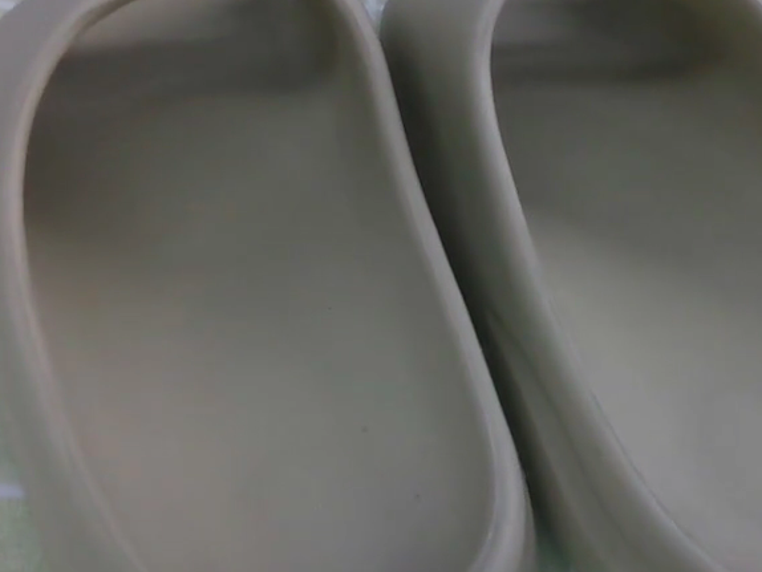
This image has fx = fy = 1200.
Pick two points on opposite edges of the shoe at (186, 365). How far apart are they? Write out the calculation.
Real span ≈ 9.2 cm
Opposite edges: (2, 428), (450, 277)
Apparent span = √((450 - 2)² + (428 - 277)²) = 473 px
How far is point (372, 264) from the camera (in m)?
0.27
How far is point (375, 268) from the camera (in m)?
0.27
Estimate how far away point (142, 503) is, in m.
0.23
